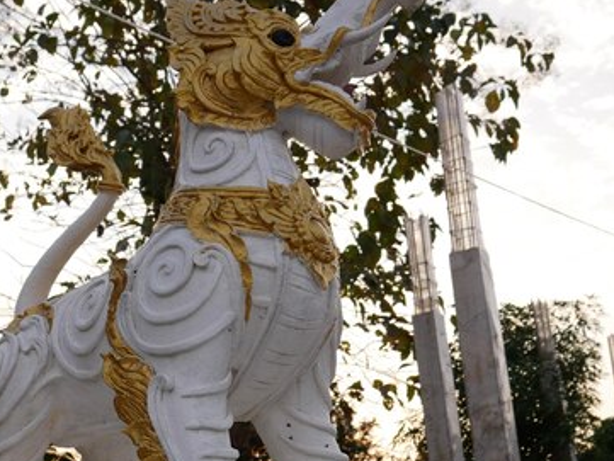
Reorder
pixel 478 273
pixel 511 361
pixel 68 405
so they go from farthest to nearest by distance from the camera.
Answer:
pixel 511 361, pixel 478 273, pixel 68 405

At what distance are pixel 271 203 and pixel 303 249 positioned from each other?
180 mm

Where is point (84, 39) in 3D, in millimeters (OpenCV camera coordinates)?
(-1645, -1409, 7583)

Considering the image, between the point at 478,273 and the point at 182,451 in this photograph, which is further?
the point at 478,273

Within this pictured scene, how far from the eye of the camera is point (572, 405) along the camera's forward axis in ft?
48.3

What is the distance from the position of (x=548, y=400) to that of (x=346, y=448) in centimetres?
373

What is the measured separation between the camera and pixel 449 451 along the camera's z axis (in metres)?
8.30

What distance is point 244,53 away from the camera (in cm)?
340

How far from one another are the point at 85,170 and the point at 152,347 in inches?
42.7

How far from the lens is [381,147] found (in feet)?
23.5

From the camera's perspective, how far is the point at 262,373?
10.3 feet

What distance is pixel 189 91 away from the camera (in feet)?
11.3

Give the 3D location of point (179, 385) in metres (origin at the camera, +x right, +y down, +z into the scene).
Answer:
(-0.37, 0.45, 2.96)

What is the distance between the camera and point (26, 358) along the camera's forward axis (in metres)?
3.52

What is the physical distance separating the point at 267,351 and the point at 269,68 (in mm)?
929

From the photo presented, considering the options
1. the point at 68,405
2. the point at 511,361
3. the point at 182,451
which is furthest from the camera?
the point at 511,361

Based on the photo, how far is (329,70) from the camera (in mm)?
3434

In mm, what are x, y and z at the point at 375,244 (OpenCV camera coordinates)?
(452, 92, 6969)

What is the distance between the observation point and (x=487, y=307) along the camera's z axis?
6.30m

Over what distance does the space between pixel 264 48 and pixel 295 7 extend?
354cm

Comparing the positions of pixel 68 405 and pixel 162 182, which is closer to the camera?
pixel 68 405

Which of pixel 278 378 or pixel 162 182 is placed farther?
pixel 162 182

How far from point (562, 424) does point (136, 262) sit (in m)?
11.6
